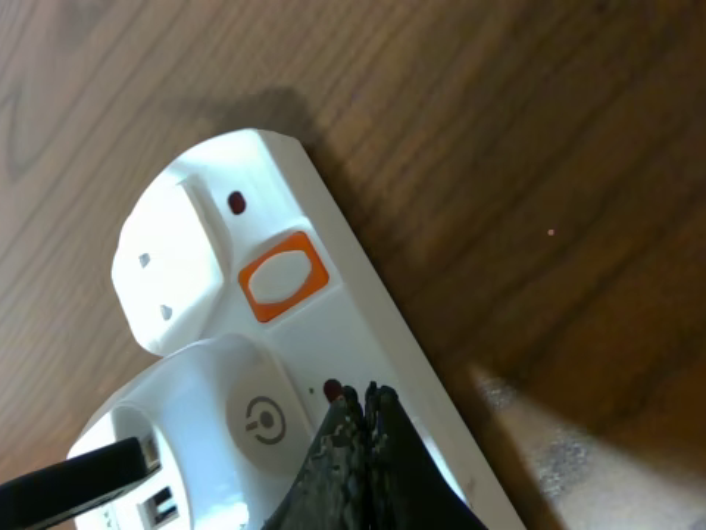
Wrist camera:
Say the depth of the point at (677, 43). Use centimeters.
9.1 centimeters

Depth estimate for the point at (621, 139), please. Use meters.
0.097 meters

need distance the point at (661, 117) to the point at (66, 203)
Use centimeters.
23.9 centimeters

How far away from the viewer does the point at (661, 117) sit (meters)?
0.093 meters

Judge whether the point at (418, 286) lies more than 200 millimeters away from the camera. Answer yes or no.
No

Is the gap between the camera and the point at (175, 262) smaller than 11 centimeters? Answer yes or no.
No

